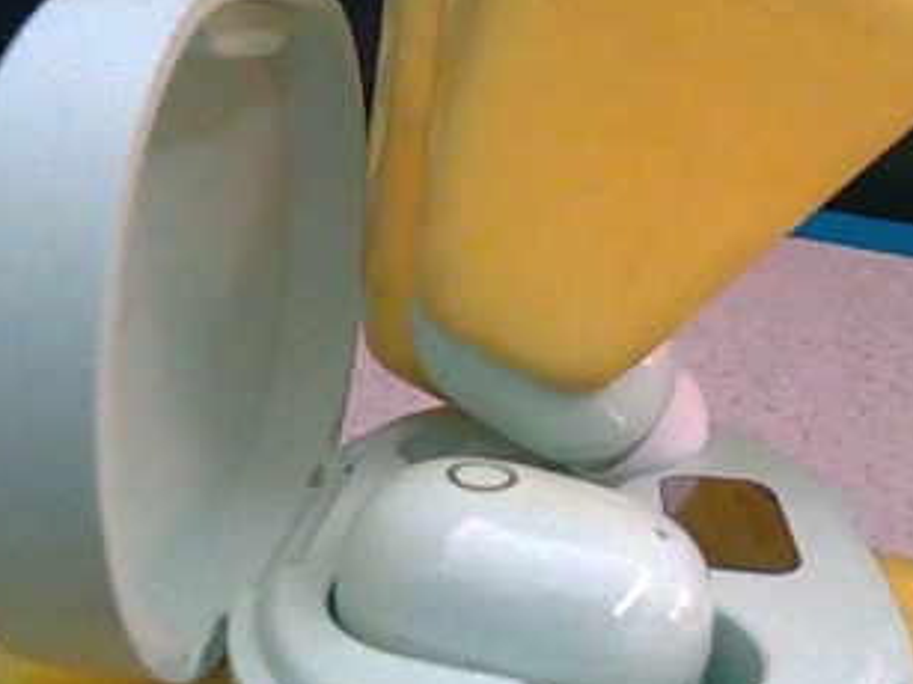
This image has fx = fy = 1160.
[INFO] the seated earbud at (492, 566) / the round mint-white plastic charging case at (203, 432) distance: 2.7 cm
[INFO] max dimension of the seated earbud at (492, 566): 2.0 cm
